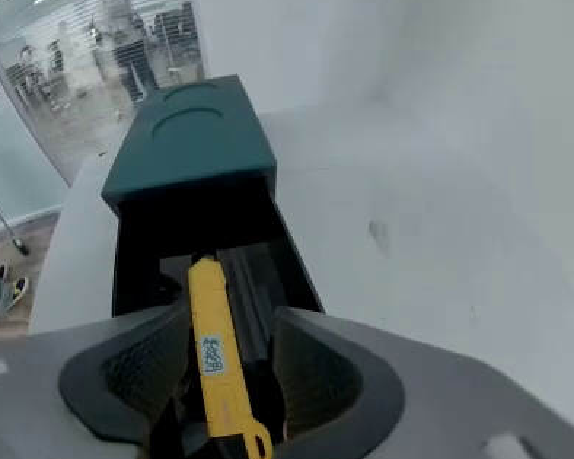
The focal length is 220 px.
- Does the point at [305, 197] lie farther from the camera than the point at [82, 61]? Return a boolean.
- false
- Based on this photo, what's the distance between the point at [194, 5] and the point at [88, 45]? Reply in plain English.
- From the point at [194, 5] to the point at [88, 45] it is 22 inches.
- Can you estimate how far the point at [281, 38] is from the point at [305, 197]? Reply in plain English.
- The estimated distance from the point at [281, 38] to the point at [305, 197] is 24 inches.
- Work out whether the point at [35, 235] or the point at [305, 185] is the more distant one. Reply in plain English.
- Measured from the camera, the farther of the point at [35, 235] and the point at [305, 185] is the point at [35, 235].
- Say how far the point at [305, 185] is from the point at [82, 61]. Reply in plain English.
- The actual distance between the point at [305, 185] and the point at [82, 61] is close to 49 inches.
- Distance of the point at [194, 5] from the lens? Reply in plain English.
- Measured from the camera, the point at [194, 5] is 22 inches away.
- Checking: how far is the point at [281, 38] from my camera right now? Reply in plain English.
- The estimated depth of the point at [281, 38] from the camera is 21 inches.
